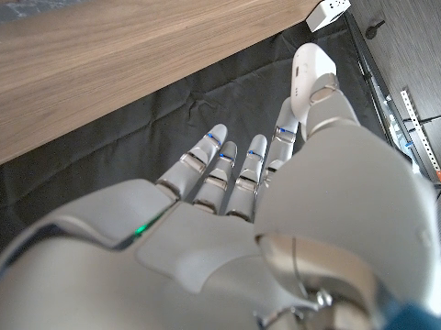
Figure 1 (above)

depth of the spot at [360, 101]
79.4 cm

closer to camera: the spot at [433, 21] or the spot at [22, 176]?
the spot at [22, 176]

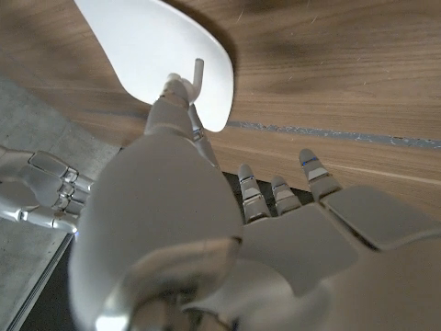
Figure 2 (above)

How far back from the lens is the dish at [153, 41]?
28.2 cm

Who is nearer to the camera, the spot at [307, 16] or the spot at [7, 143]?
the spot at [307, 16]

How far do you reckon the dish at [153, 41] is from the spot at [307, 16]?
19.5 cm

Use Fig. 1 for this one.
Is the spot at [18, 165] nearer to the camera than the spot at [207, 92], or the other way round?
the spot at [18, 165]

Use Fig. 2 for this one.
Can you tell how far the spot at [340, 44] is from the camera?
19.4 cm

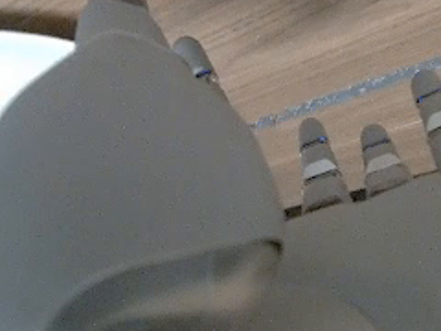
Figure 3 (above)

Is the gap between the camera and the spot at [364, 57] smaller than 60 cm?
yes

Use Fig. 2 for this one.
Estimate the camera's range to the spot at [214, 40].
22.9 cm

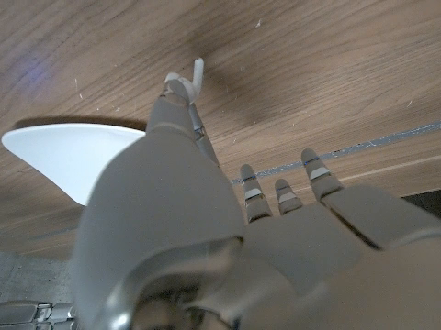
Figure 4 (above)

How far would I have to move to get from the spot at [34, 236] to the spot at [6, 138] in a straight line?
50.8 cm

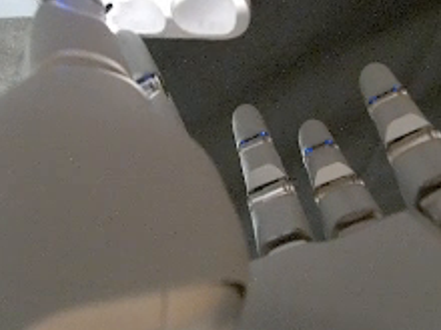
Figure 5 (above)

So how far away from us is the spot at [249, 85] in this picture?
61.9 cm

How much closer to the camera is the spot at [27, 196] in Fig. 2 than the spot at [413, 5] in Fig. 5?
18.3 cm

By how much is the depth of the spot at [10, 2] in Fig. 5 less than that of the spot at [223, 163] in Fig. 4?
14.1 cm

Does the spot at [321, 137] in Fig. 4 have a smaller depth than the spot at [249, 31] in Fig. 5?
yes

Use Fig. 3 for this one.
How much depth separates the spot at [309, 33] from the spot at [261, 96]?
6.9 cm

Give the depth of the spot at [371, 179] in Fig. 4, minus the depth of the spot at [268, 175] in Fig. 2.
-16.9 cm

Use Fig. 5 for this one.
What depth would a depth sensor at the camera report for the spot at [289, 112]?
58.1 cm

